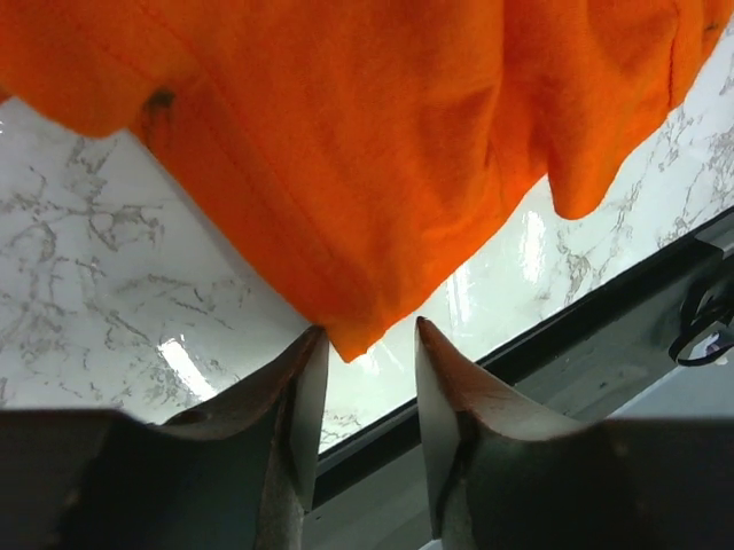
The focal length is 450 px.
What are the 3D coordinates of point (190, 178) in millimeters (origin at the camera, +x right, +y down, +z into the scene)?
(-42, -23, 102)

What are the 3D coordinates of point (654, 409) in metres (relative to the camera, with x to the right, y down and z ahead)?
(0.242, 0.114, 0.382)

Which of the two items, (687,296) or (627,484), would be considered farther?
(687,296)

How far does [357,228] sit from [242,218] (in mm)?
31

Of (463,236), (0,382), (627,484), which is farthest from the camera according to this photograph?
(463,236)

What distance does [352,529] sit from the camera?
0.774 ft

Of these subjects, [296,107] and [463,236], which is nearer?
[296,107]

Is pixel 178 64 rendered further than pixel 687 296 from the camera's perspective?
No

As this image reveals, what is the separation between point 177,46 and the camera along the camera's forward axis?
8.6cm

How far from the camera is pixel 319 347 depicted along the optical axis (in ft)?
0.416

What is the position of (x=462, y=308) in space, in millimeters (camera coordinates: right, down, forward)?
(36, 13, 183)

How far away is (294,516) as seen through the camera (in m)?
0.094

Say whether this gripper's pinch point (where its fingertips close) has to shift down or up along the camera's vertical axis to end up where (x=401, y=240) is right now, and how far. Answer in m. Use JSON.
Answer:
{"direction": "up", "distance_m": 0.029}

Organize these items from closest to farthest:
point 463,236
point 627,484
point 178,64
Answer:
point 627,484, point 178,64, point 463,236

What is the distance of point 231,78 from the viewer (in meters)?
0.093

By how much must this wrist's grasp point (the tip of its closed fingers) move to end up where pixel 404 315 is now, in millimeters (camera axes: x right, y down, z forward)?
(12, -5, 9)

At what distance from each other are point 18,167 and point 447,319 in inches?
5.63

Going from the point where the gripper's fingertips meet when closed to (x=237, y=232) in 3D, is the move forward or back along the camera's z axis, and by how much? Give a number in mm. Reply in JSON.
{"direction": "back", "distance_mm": 34}

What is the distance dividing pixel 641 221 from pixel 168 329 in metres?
0.212

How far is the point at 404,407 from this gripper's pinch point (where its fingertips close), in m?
0.072

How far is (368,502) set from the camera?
22.9 centimetres

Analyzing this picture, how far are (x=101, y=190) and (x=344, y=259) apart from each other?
6.2 cm

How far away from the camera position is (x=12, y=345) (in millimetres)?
105

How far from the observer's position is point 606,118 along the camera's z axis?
0.109 meters

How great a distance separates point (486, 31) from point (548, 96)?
23mm

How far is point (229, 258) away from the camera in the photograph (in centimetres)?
12.1

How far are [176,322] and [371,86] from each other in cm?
8.1
